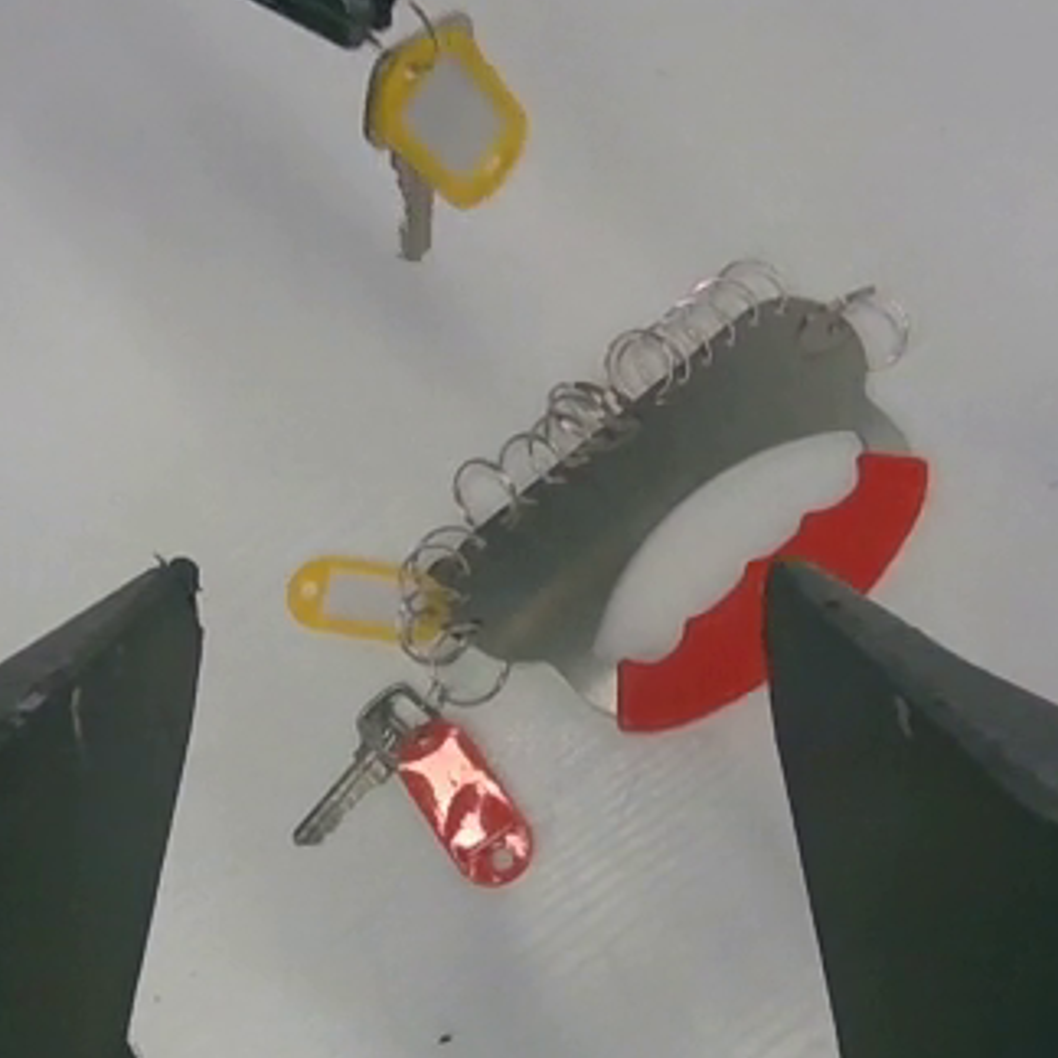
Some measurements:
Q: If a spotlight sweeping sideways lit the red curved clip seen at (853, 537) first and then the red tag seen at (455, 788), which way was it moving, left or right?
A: Left
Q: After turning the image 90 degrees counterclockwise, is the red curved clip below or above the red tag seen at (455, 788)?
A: Above
